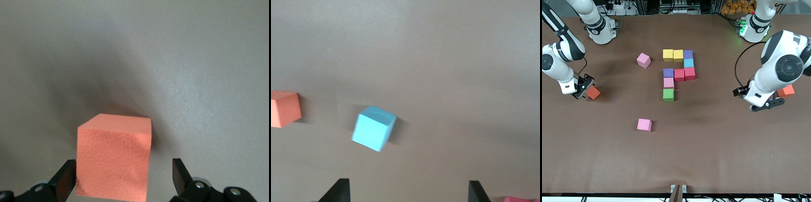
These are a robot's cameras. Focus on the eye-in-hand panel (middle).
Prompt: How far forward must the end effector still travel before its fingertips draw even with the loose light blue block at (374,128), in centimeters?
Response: 22.3 centimeters.

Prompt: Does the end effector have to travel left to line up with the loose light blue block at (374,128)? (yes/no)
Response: Yes.

